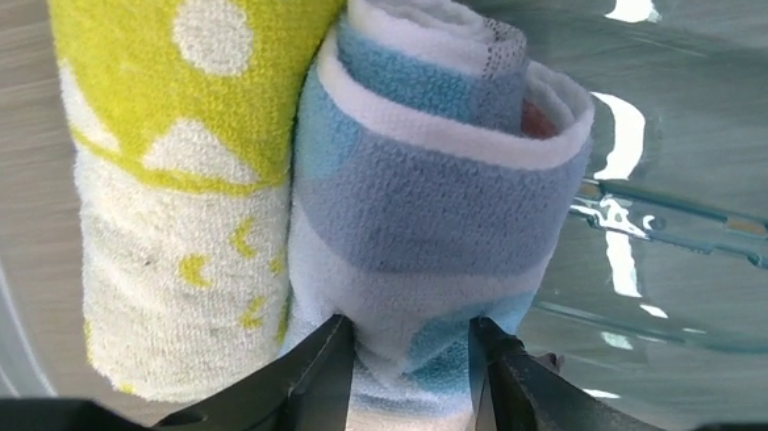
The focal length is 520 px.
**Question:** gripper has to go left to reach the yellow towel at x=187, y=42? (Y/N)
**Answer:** Y

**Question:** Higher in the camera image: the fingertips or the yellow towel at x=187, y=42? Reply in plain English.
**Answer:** The yellow towel at x=187, y=42 is higher in the camera image.

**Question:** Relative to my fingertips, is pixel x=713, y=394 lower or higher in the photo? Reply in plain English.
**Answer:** Pixel x=713, y=394 is lower in the photo.

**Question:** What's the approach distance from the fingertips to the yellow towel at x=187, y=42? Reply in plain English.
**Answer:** The along-axis distance from the fingertips to the yellow towel at x=187, y=42 works out to 0.6 in.

